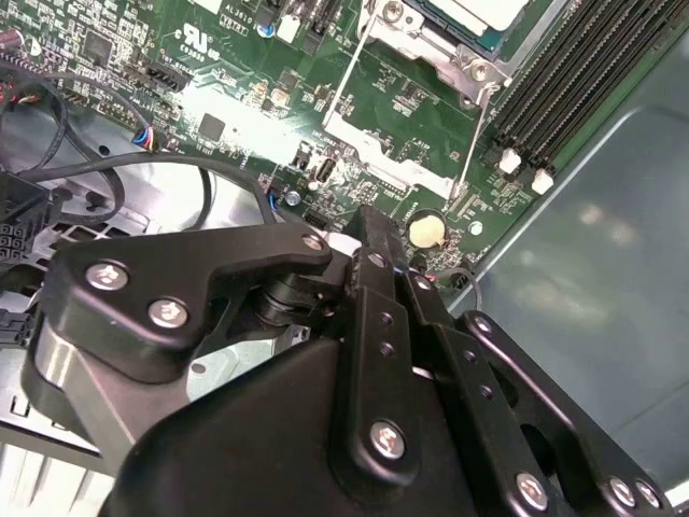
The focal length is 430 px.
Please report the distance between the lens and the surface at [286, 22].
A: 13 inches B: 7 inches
B
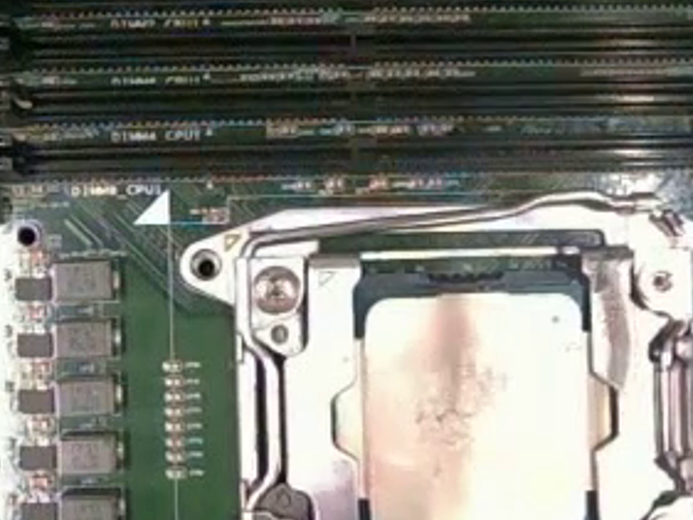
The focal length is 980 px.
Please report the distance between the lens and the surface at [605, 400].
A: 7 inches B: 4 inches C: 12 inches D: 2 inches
A
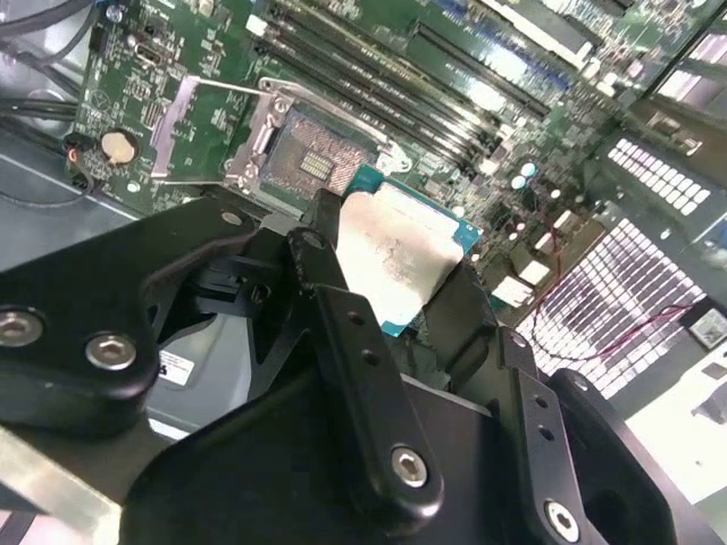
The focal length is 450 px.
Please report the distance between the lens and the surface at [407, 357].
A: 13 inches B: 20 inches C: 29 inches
A
